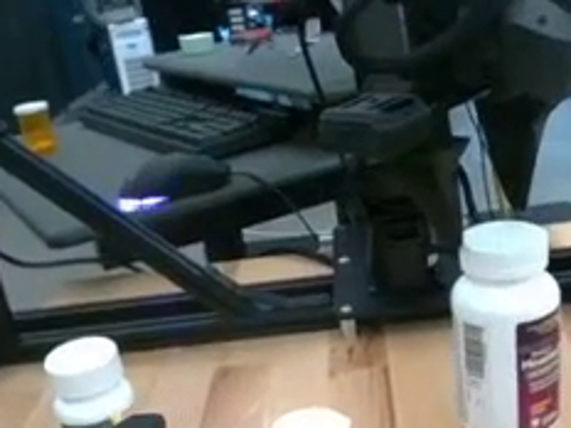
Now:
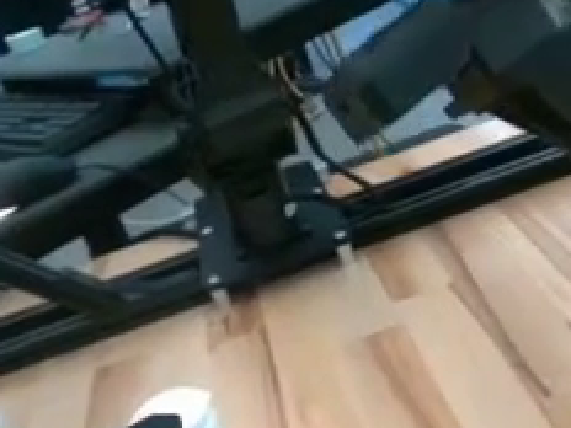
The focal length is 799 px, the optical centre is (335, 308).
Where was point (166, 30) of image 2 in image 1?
[334, 61]
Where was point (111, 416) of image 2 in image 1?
[227, 418]
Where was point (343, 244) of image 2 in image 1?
hidden
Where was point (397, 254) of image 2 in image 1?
hidden
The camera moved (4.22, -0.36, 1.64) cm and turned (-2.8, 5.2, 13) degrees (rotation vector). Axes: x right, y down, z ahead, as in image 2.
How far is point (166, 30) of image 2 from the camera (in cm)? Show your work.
Same point in image 1: (334, 61)
Lens distortion: small
With the camera's turn undone = (334, 61) rotated by (2.8, -5.2, -13) degrees = (200, 31)
Disparity in x = 200 - 166 = 34 px
Pixels from centre = 200 - 335 = -135 px
Depth = (focal length * move right - pixels from centre * move ahead) / disparity = (799 * 4.22 - (-135) * 1.64) / 34 = (3371.78 - (-221.4)) / 34 = 3593.18 / 34 = 105.7 cm
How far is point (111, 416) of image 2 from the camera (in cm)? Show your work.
Same point in image 1: (227, 418)
Lens distortion: small
With the camera's turn undone = (227, 418) rotated by (2.8, -5.2, -13) degrees = (177, 410)
Disparity in x = 177 - 111 = 66 px
Pixels from centre = 177 - 335 = -158 px
Depth = (focal length * move right - pixels from centre * move ahead) / disparity = (799 * 4.22 - (-158) * 1.64) / 66 = (3371.78 - (-259.12)) / 66 = 3630.9 / 66 = 55.0 cm
